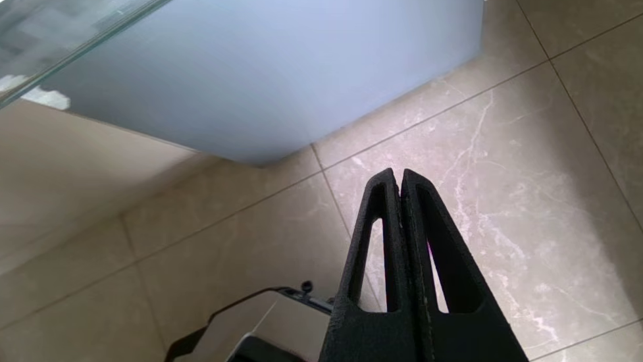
depth check: the surface at (514, 66) vs the surface at (368, 24), which is farther
Tell me briefly.
That's the surface at (514, 66).
whats closer to the camera the surface at (12, 146) or the surface at (283, 167)
Tell me briefly.
I'd say the surface at (12, 146).
Which is at less depth: the surface at (147, 246) or the surface at (484, 127)? Tell me briefly.
Should be the surface at (484, 127).
Tell me the distance from the viewpoint to the surface at (4, 187). Tell me briefly.
Depth: 92 cm.
How far is the surface at (147, 246) located from the surface at (12, 146)? Tell me briefly.
My estimate is 53 cm.
What's the 3D distance the surface at (4, 187) to the surface at (484, 127)? Tell me briefly.
Somewhere around 104 cm.
